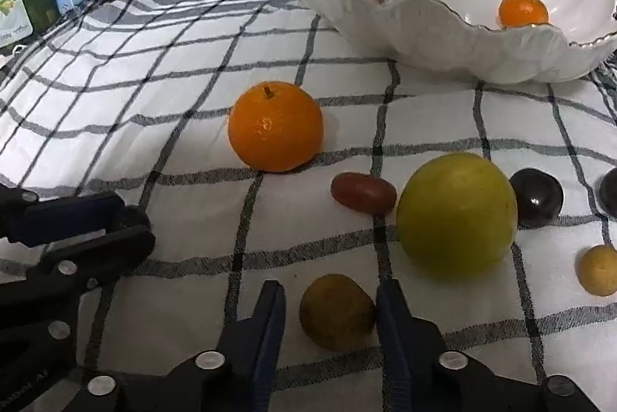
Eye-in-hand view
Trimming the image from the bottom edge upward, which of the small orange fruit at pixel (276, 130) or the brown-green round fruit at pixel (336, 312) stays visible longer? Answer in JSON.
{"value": "the small orange fruit"}
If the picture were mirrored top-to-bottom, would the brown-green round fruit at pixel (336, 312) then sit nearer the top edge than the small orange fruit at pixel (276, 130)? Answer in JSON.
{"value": "yes"}
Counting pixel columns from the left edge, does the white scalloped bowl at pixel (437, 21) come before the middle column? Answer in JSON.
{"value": "no"}
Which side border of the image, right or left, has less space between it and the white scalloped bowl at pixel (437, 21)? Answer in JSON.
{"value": "right"}
